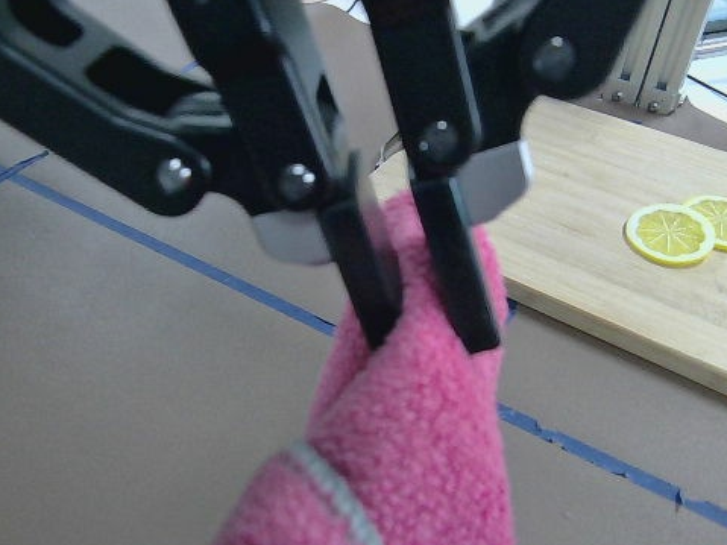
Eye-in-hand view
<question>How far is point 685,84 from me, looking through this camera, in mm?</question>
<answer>approx. 628 mm</answer>
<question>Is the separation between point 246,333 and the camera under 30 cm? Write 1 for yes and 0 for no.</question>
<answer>0</answer>
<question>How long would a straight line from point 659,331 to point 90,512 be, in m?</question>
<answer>approx. 0.336 m</answer>
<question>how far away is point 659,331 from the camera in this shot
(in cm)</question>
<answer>approx. 42.7 cm</answer>
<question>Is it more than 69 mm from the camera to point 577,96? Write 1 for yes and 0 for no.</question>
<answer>1</answer>
